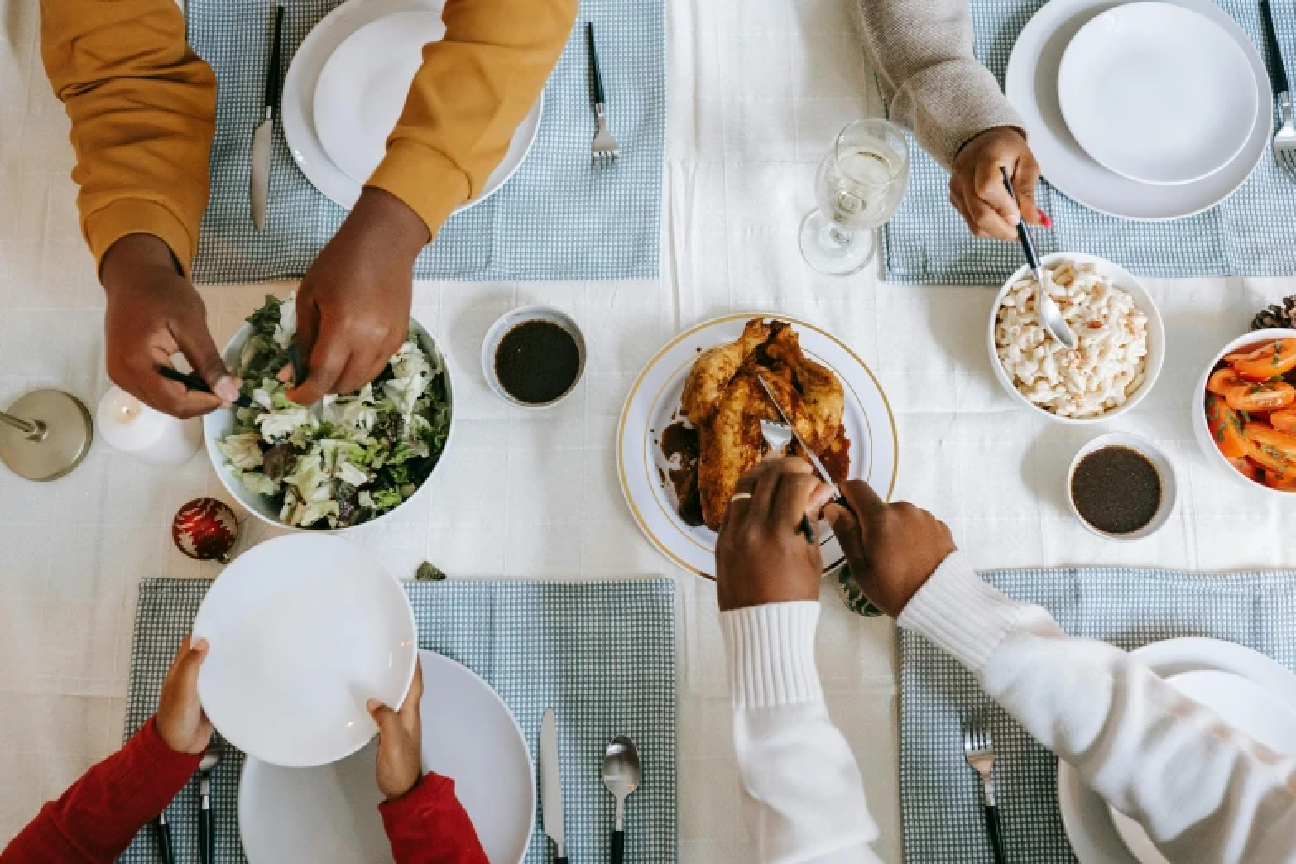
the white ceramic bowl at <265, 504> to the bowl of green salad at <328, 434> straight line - 3.1 inches.
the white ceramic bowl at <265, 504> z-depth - 31.6 inches.
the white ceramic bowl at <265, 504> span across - 7.8 inches.
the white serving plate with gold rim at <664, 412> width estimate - 9.2 inches.
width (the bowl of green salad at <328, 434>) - 7.9 inches.
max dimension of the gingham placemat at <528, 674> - 17.8 inches.
